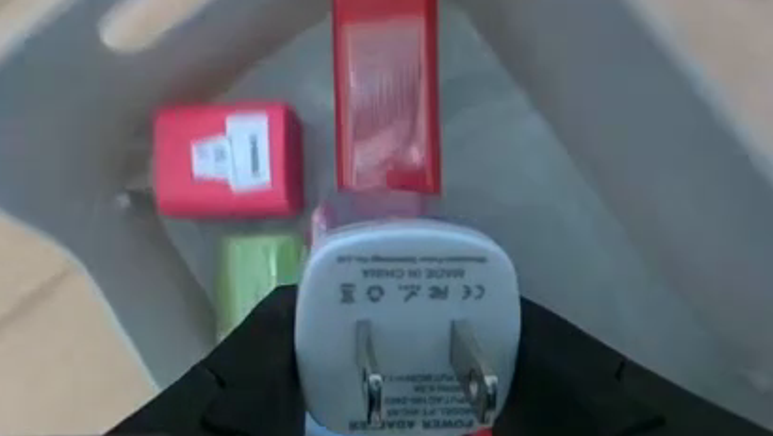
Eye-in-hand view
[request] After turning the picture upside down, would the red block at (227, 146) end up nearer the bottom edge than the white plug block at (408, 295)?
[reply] Yes
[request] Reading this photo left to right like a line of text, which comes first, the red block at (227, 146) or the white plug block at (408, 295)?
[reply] The red block
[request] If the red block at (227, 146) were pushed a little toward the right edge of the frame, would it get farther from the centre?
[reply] No
